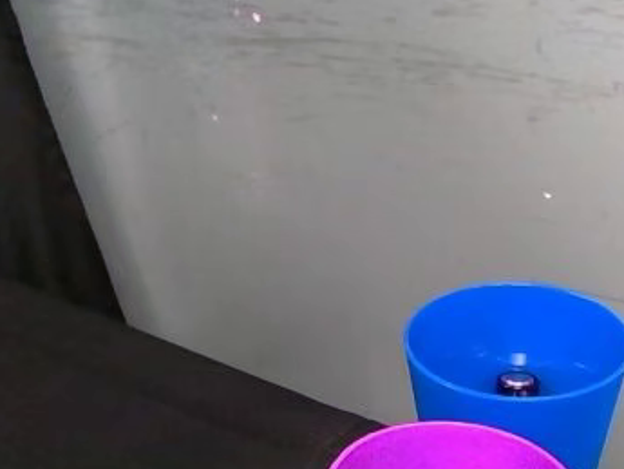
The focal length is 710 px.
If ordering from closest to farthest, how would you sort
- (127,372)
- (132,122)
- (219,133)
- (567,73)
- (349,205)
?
(127,372)
(567,73)
(349,205)
(219,133)
(132,122)

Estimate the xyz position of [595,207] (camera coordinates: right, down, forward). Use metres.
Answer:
(0.241, -0.024, 0.587)

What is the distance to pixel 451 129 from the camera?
648mm

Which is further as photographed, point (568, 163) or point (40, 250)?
point (40, 250)

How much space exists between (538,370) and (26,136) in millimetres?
787

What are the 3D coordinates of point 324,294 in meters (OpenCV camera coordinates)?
(0.016, 0.071, 0.847)

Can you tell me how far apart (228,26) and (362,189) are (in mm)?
219

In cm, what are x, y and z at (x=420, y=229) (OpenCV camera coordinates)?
(11.0, -0.5, 71.6)

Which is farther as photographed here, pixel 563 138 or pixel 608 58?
pixel 563 138

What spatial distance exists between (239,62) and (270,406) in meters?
0.44

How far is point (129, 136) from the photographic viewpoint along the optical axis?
950 millimetres

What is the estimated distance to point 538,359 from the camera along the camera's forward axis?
0.22m

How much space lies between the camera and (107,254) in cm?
109.3

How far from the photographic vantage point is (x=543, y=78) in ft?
1.89

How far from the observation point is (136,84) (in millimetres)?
898

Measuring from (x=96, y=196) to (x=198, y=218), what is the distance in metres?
0.20

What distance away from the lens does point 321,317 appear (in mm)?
867

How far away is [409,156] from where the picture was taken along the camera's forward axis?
689 mm

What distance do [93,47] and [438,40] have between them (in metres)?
0.48

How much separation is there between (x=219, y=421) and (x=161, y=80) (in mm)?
528

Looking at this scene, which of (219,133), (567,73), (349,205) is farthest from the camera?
(219,133)

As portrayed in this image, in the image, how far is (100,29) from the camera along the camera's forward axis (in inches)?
35.33

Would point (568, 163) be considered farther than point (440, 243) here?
No
